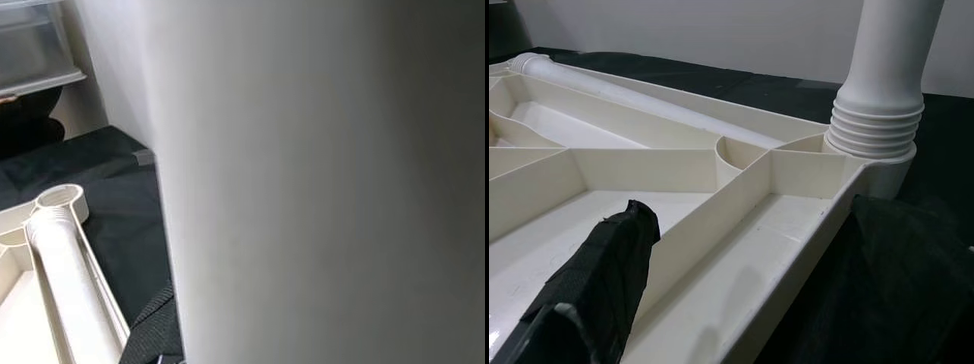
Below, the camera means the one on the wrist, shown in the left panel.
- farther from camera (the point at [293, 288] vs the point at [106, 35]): the point at [106, 35]
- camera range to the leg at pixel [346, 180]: 4.3 cm
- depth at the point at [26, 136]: 76.8 cm
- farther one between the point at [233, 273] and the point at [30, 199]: the point at [30, 199]
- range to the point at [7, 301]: 39.4 cm
